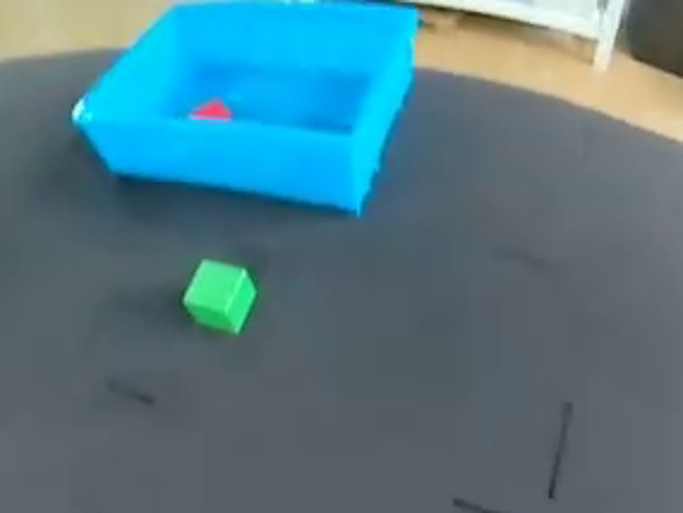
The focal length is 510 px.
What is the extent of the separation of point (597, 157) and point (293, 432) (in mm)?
312

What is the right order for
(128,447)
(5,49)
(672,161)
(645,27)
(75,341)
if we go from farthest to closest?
(5,49), (645,27), (672,161), (75,341), (128,447)

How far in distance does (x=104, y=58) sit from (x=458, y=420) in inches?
21.22

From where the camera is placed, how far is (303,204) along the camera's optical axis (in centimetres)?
35.7

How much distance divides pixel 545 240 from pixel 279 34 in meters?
0.28

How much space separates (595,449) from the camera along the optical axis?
24.7 centimetres

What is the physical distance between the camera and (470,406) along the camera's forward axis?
0.27m

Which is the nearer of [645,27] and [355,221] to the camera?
[355,221]

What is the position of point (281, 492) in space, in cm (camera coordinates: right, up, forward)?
(-3.2, -12.5, 24.8)

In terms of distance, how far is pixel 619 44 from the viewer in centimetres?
166.5

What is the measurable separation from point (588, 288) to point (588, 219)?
59 mm

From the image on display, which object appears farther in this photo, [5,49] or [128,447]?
[5,49]

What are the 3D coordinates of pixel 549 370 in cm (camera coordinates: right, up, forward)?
(12.3, -6.2, 27.6)

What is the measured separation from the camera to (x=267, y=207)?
1.179 ft

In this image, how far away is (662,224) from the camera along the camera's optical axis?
1.082ft

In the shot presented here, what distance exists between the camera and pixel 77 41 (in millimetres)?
1971

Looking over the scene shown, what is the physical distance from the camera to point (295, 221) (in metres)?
0.35

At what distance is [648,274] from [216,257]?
0.30m

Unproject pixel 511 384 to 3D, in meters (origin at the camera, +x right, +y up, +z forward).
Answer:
(0.098, -0.070, 0.273)

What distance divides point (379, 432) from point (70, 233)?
0.937ft

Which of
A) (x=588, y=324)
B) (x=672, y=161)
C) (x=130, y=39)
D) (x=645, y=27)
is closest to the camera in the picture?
(x=588, y=324)

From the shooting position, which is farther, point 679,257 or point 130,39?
point 130,39

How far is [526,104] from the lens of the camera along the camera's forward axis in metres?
0.41
